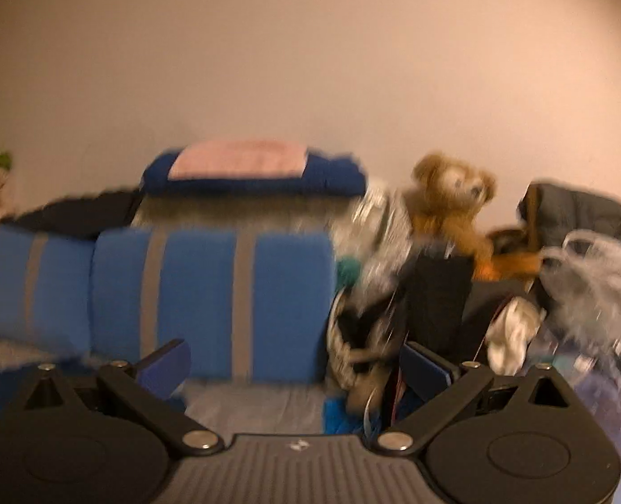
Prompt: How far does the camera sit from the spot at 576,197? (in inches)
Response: 28.1 in

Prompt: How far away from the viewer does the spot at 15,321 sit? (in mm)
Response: 617 mm

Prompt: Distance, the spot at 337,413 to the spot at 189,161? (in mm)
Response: 655 mm

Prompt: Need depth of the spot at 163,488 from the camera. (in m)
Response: 0.039 m

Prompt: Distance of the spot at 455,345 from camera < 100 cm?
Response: yes

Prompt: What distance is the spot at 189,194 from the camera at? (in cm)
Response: 72.9 cm

